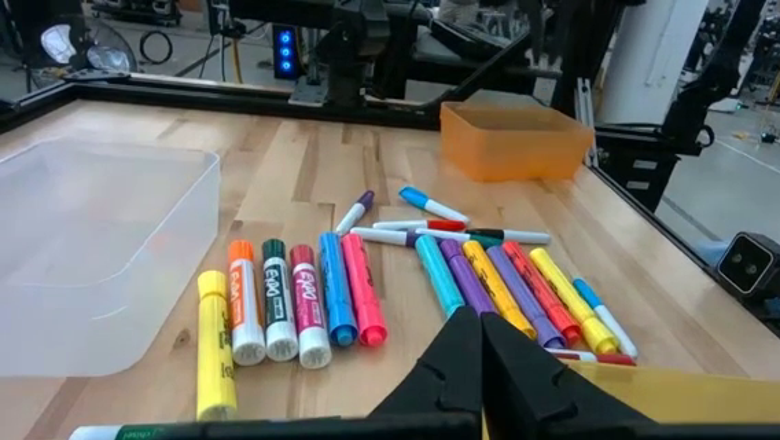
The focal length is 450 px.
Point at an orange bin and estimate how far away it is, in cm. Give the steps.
Pixel: (523, 143)
Opposite edges: (442, 140), (587, 148)
Apparent size = √((587 − 442)² + (148 − 140)²) = 145 px
Real size ≈ 20.1 cm
Distance = focal length × real size ÷ apparent size = 450 × 20.1 ÷ 145 = 62.4 cm
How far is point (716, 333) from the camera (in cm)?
36.6
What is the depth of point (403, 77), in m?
1.004
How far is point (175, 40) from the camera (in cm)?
419.1
